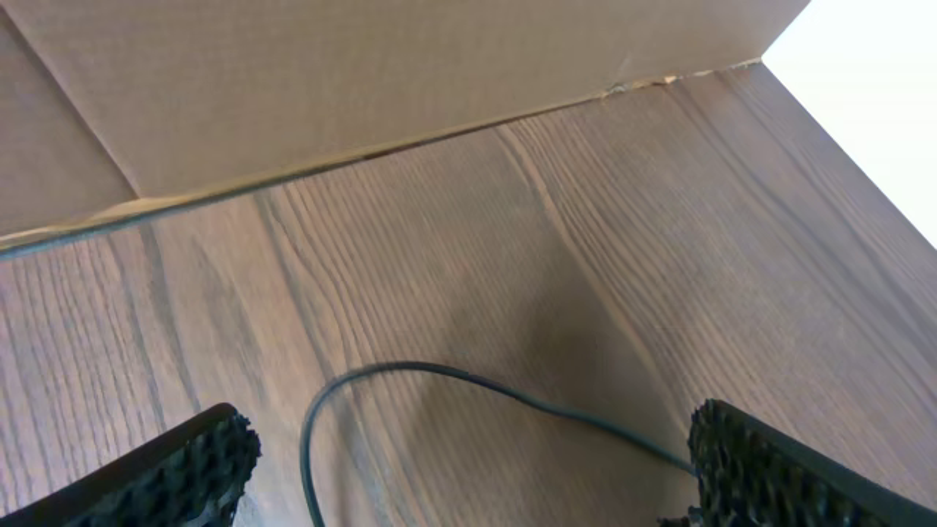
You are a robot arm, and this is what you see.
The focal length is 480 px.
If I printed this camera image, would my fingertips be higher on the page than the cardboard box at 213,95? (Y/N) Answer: N.
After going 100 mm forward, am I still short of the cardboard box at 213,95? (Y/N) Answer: Y.
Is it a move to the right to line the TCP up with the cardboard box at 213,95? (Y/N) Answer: N.
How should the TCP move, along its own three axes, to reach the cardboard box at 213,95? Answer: Left 137 mm, then up 42 mm, then forward 193 mm.
